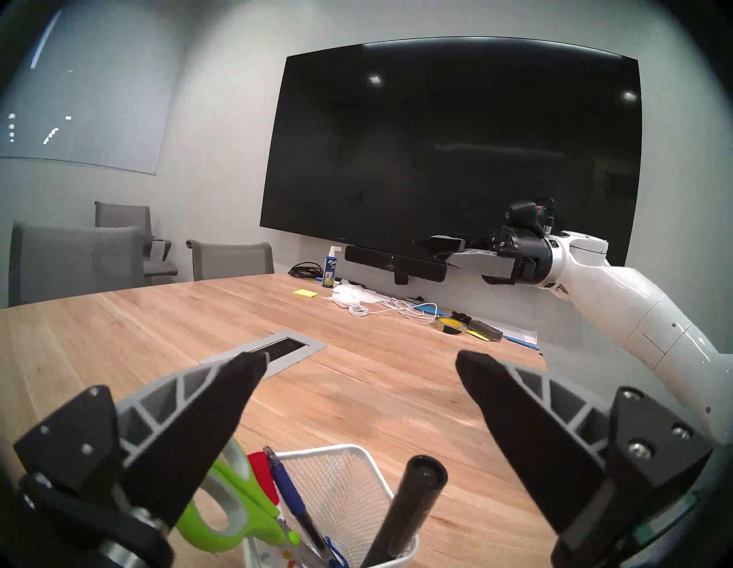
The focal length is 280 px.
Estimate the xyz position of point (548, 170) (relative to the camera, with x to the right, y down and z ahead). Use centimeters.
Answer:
(66.4, -40.1, 92.7)

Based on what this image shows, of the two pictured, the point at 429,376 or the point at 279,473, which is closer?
the point at 279,473

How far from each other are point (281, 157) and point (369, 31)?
81.3 cm

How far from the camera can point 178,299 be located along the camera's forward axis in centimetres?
74.2

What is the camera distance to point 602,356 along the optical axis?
1003 millimetres

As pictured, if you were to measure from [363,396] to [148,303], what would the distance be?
0.617 meters

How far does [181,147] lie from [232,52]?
81.1 centimetres

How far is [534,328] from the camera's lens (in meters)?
1.115

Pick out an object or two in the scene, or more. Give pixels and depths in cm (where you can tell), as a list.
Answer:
- black marker (413, 504)
- blue pen (291, 495): 16.3 cm
- pen holder (357, 468)
- scissors (222, 511)

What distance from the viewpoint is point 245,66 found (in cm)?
163.8

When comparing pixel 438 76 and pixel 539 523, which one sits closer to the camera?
pixel 539 523

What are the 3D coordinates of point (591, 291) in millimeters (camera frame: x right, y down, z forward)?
(302, 13, 336)

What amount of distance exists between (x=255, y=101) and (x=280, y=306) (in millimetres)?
1486

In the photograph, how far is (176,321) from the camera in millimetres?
608

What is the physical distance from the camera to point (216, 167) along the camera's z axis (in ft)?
5.922

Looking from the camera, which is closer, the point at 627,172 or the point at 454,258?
the point at 454,258

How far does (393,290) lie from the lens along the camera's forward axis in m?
1.365

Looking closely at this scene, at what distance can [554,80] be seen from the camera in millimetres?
875
